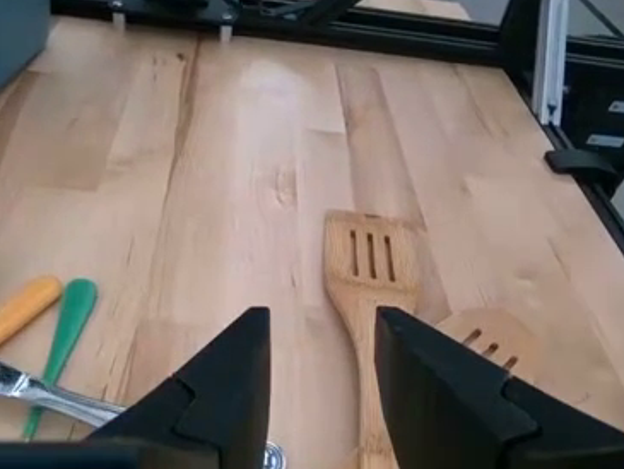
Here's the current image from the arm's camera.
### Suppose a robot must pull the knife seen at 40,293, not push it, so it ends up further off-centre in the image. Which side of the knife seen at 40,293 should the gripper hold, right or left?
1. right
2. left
2. left

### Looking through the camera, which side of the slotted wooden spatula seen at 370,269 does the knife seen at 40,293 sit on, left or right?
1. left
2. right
1. left

